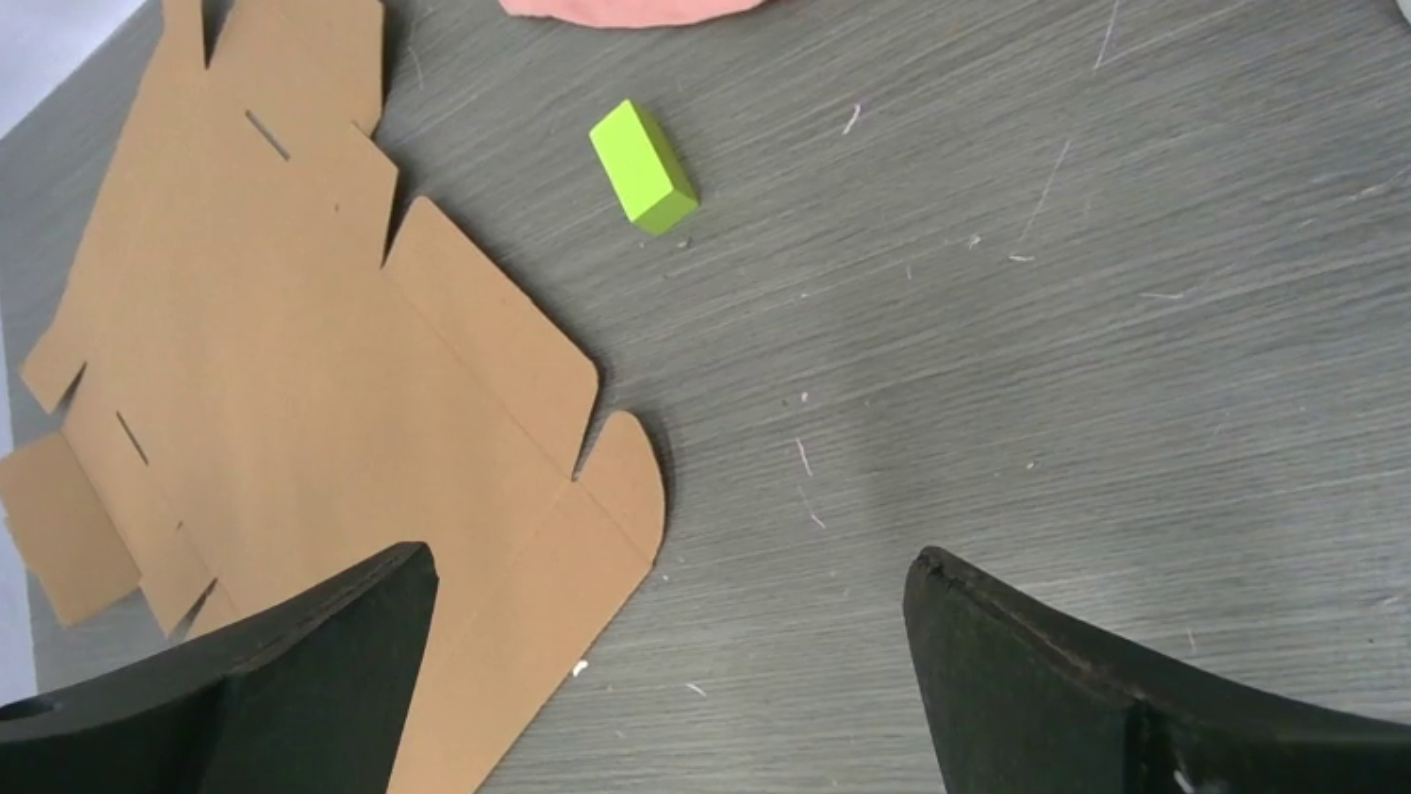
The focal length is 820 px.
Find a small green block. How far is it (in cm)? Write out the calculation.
Location: (640, 165)
Edges: (614, 110), (672, 227)
Apparent span = sqrt((672 - 614)^2 + (227 - 110)^2) = 131 px
True span: about 5.5 cm
Depth = focal length * true span / apparent span = 820 * 5.5 / 131 = 34.4 cm
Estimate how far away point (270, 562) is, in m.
0.516
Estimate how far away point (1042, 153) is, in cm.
28.9
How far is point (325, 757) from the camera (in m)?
0.106
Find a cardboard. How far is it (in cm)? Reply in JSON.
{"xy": [325, 391], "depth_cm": 48.8}
